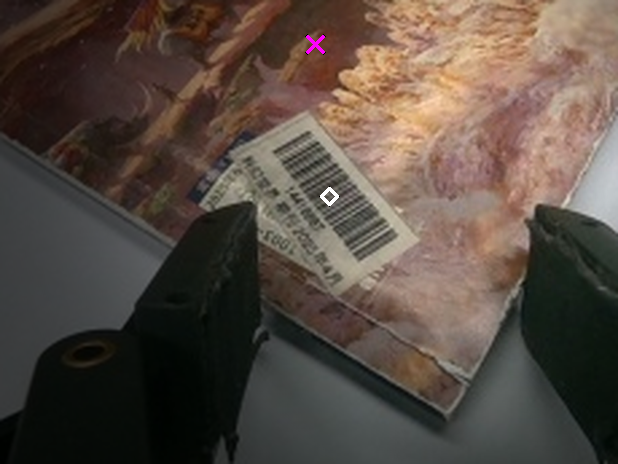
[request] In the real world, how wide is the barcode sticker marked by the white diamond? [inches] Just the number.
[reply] 0.7
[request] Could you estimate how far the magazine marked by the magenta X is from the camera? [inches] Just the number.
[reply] 5.1
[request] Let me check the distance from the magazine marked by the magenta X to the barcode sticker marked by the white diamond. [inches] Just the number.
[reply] 1.7
